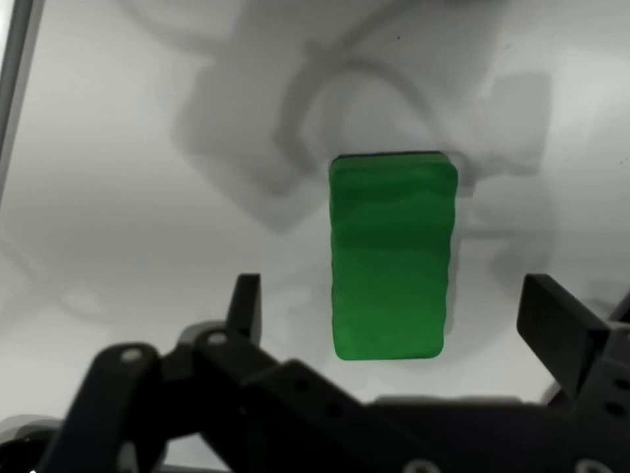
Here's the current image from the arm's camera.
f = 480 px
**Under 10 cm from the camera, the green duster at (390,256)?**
Nope

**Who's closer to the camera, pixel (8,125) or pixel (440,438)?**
Pixel (440,438)

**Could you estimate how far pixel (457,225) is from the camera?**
~23.8 cm

